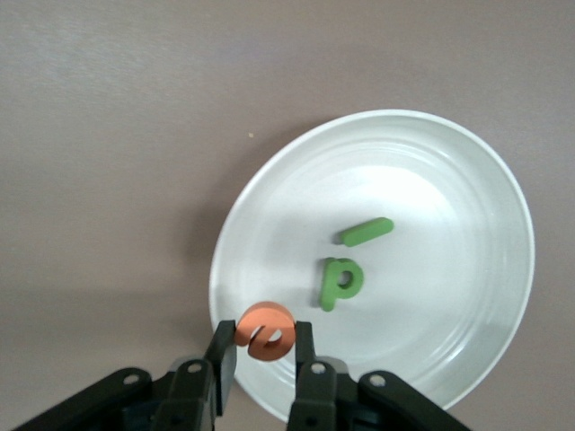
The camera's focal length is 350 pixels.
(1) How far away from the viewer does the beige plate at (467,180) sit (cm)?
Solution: 21.4 centimetres
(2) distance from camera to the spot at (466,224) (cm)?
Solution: 22.4 centimetres
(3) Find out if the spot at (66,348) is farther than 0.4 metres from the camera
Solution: no
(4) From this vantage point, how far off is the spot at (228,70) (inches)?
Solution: 7.5 inches
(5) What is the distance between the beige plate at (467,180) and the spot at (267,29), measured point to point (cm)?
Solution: 14.9 centimetres
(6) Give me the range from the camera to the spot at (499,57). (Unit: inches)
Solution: 8.6 inches
